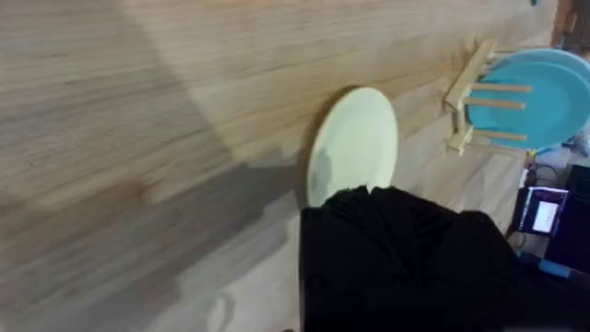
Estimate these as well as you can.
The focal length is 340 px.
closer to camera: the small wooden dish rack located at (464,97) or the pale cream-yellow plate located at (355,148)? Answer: The pale cream-yellow plate.
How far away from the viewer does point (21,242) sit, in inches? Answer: Around 4.6 inches.
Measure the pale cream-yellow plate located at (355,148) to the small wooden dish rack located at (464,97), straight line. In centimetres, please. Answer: Around 18.9 centimetres.
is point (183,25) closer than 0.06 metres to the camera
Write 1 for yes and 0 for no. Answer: 0
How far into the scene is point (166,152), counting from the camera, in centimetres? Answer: Around 14.9 centimetres.
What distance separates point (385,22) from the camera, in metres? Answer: Around 0.253 metres.
